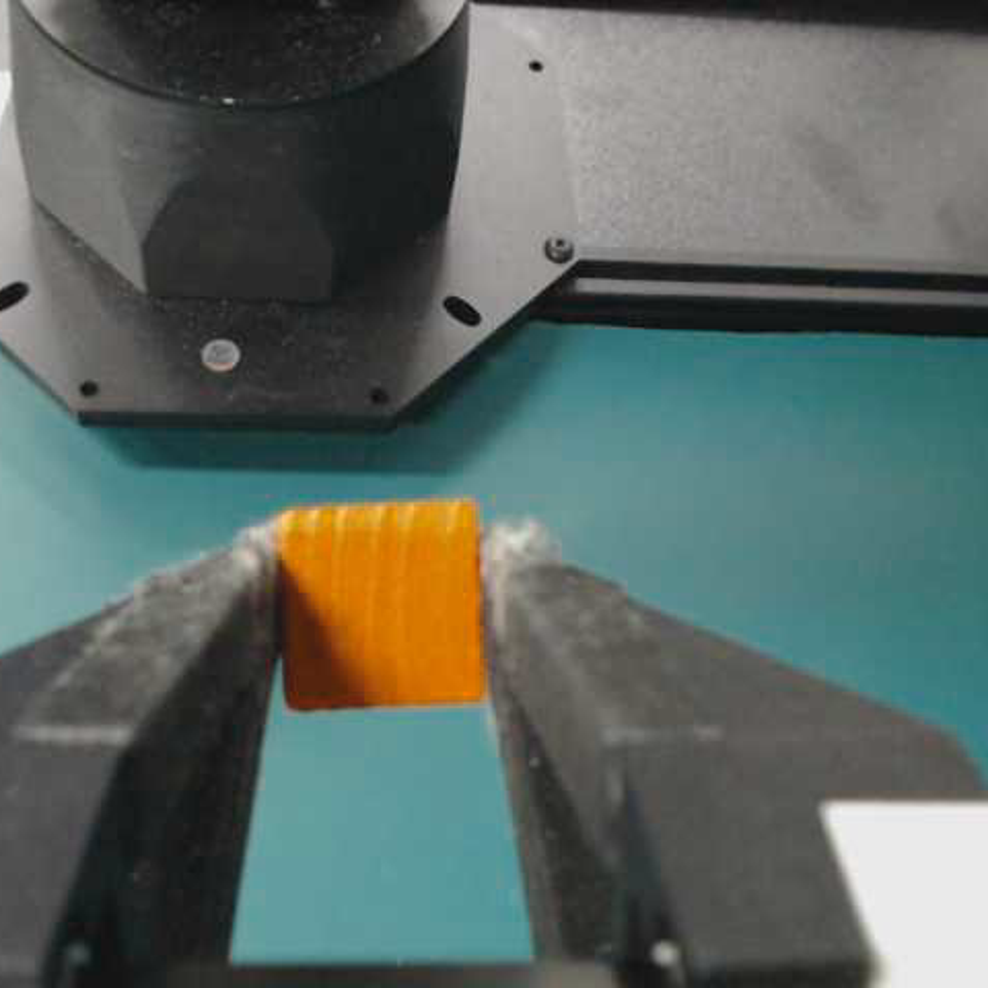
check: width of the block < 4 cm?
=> yes
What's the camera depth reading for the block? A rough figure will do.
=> Around 14 cm.
